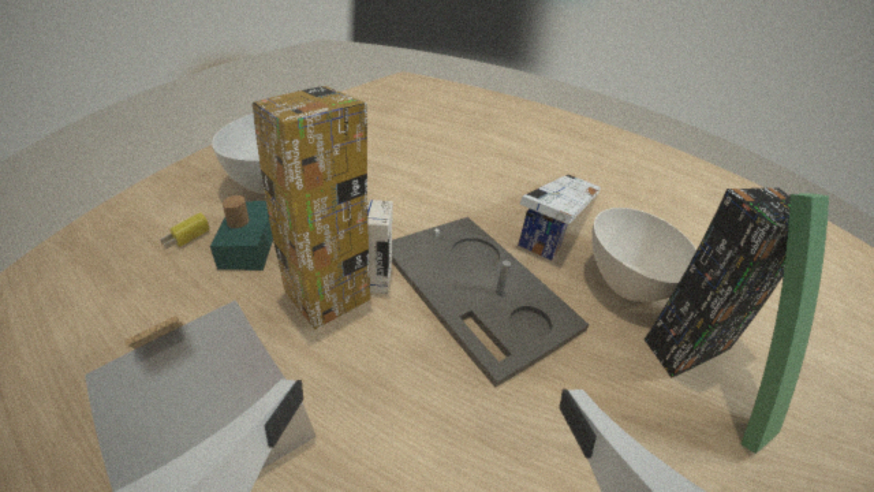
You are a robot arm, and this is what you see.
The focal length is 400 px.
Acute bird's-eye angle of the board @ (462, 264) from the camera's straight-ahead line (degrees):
37
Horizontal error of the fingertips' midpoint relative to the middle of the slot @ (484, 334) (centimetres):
13.4
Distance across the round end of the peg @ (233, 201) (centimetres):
2.4
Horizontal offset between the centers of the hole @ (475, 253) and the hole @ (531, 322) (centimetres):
9.9
